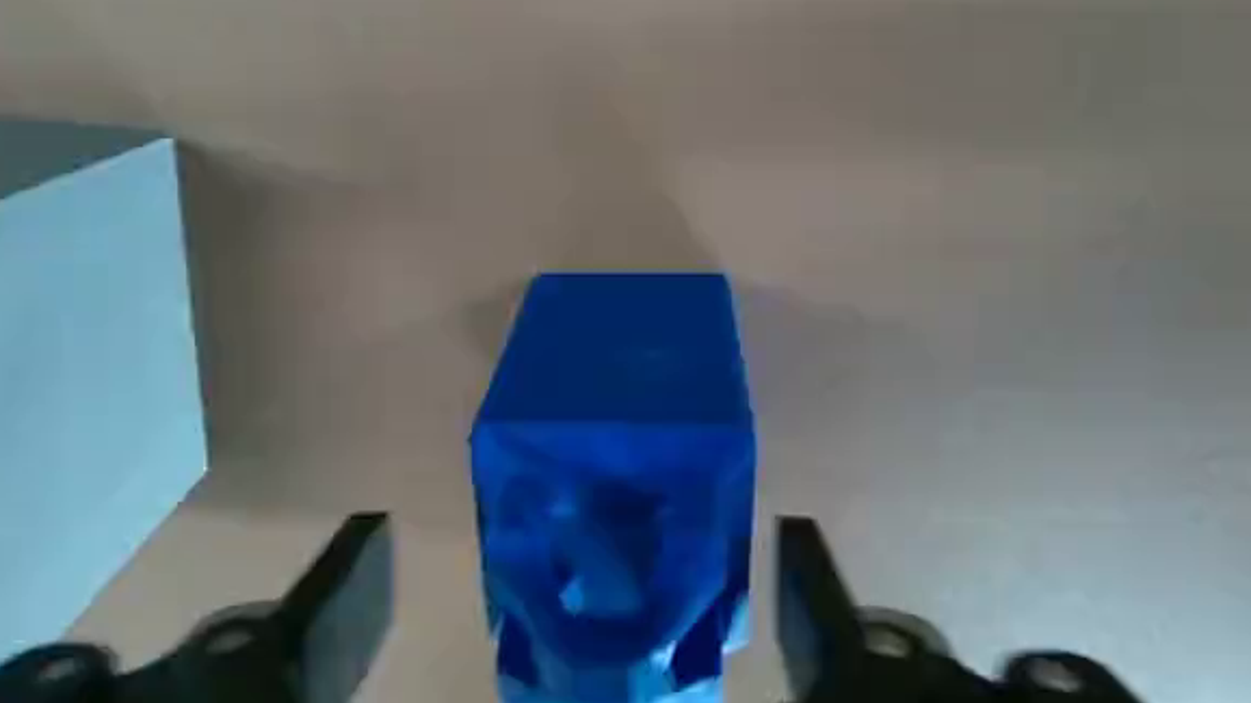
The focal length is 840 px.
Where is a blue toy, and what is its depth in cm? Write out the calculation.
Location: (609, 498)
Endpoints: (475, 495), (752, 495)
Apparent span = 752 - 475 = 277 px
Physical span ~ 4.1 cm
Distance from the camera = focal length * physical span / apparent span = 840 * 4.1 / 277 = 12.4 cm
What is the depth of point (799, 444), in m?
0.206
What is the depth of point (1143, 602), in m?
0.218
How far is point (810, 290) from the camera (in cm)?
19.2
